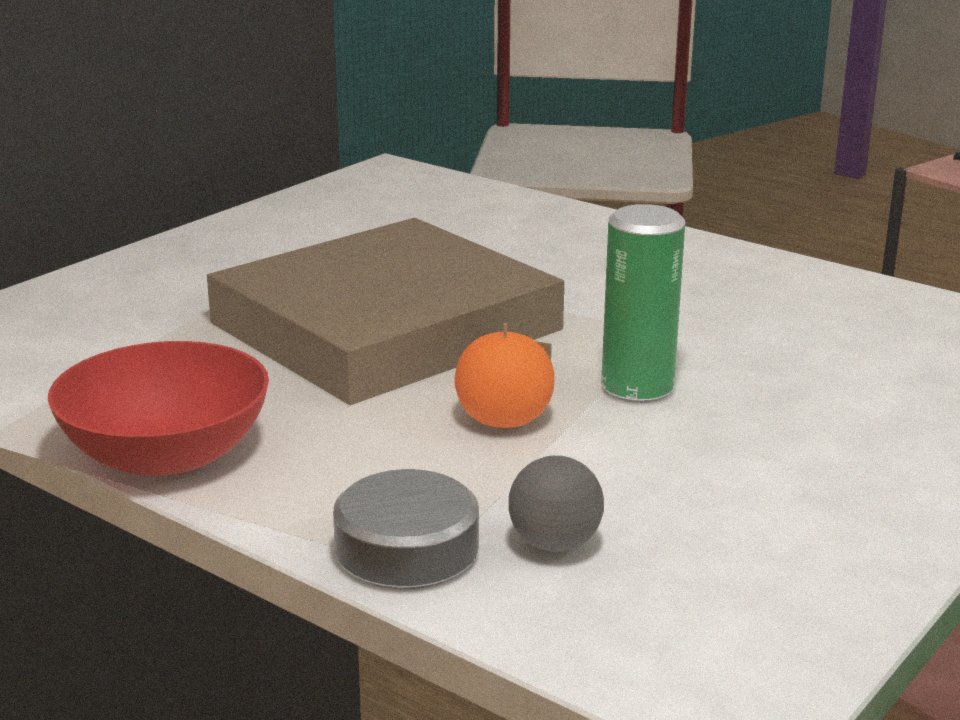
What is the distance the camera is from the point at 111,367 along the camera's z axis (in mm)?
1001

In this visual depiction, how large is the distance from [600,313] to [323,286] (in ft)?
0.75

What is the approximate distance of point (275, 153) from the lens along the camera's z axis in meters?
1.56

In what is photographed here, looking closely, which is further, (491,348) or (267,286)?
(267,286)

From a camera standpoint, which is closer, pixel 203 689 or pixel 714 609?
pixel 714 609

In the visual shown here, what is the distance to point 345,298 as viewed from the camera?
3.626 feet

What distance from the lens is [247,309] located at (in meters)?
1.11

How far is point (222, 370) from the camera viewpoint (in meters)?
1.01

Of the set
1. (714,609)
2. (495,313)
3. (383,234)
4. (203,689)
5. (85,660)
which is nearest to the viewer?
(714,609)

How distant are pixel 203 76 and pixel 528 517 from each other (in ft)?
2.56

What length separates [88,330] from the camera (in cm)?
115.5

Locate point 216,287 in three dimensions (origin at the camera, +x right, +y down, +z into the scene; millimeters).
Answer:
(-207, -57, 1143)

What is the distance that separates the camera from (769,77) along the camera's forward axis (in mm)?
4789

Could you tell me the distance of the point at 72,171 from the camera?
1356 millimetres

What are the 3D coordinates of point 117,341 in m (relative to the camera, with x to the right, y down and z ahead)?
(-0.283, -0.014, 1.137)

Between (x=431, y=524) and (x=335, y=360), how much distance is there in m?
0.24

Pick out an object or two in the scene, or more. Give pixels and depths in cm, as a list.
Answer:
- bowl (159, 404): 101.0 cm

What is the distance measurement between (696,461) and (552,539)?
0.17 m
